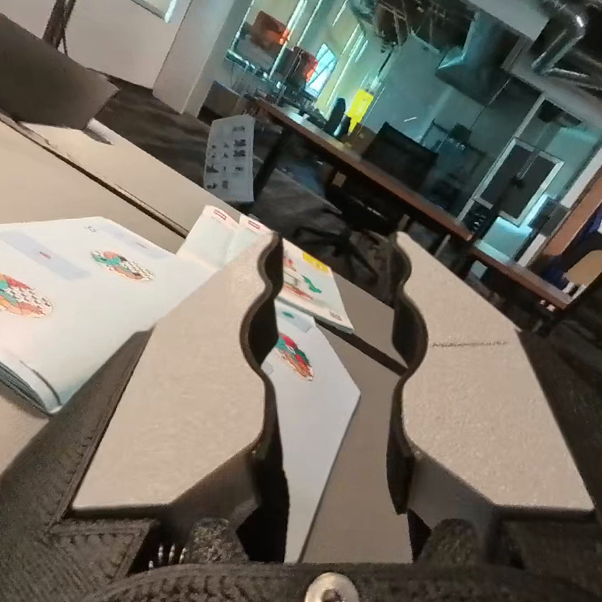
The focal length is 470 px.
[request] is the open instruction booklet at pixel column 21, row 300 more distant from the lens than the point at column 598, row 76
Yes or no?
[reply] No
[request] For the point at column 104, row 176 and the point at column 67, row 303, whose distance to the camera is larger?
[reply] The point at column 104, row 176
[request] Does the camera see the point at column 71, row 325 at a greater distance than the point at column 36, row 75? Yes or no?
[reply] No
